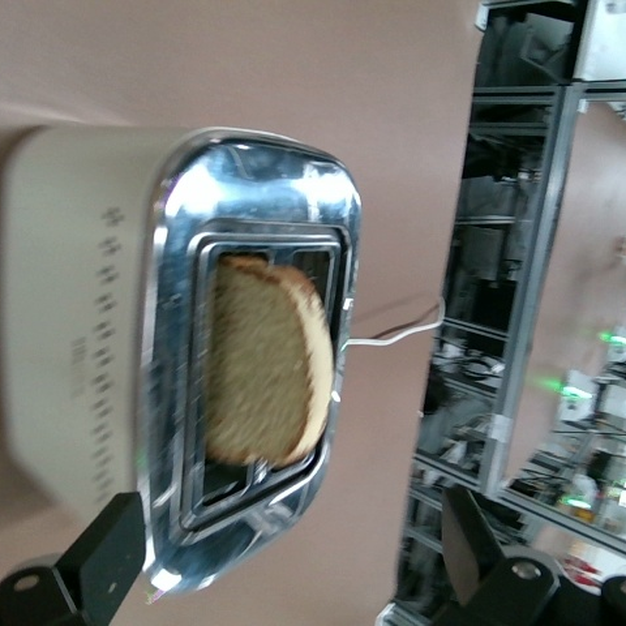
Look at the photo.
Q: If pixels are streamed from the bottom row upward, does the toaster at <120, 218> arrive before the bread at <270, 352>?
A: No.
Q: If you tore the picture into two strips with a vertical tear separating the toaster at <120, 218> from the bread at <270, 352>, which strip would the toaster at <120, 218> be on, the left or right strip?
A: Left.
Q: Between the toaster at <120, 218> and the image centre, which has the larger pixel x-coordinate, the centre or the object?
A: The centre.
